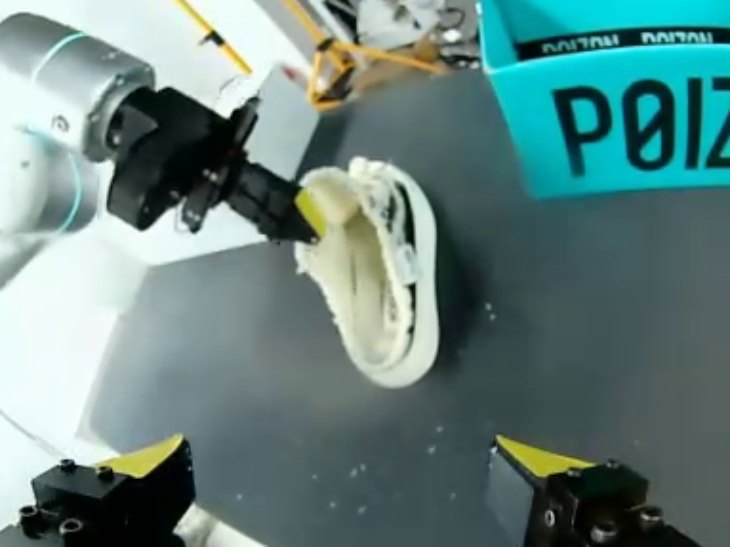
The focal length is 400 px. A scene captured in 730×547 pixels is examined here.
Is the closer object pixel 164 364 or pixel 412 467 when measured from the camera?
pixel 412 467

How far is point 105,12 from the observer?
1.351 meters

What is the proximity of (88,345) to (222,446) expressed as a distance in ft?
3.821

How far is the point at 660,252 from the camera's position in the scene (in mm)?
284

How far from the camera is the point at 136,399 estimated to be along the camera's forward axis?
0.577 meters

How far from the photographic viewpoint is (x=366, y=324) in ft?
1.175

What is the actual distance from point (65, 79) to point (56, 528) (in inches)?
11.97

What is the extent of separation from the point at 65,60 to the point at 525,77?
0.352m

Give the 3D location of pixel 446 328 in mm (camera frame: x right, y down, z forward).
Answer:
(75, 50, 361)

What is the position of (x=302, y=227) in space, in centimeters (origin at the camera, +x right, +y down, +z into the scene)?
(-4.7, -3.4, 29.7)

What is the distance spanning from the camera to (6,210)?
0.765ft

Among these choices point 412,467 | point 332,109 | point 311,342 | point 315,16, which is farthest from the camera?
point 315,16

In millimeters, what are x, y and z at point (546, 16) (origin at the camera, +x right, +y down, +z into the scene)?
(249, -354, 427)

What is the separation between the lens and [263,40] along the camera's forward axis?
206.8cm

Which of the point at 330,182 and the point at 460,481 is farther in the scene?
the point at 330,182

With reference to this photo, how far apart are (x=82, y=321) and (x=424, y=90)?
1.442 meters

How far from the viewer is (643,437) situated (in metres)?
0.224

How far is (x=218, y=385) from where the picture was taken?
481mm

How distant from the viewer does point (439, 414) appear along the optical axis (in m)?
0.321

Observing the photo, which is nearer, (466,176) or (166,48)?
(466,176)

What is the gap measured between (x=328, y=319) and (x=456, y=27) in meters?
1.631

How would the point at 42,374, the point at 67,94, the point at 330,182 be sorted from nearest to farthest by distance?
the point at 67,94 < the point at 330,182 < the point at 42,374

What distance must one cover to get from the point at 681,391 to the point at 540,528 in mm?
252
